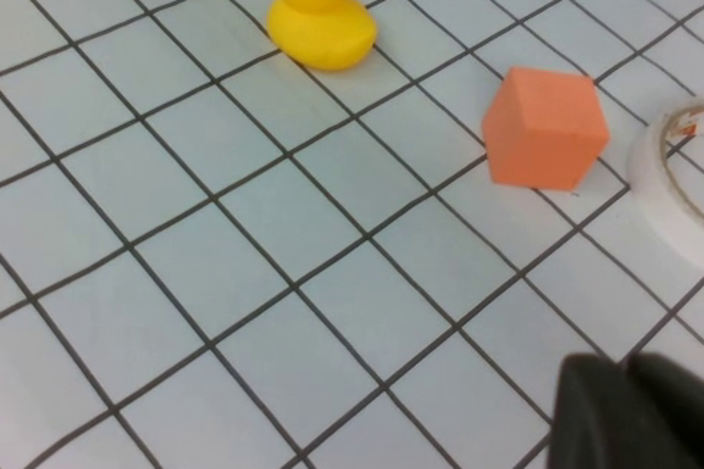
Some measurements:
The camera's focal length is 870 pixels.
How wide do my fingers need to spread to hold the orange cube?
5.5 cm
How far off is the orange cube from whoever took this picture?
35.4 cm
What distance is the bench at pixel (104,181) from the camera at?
34.1 cm
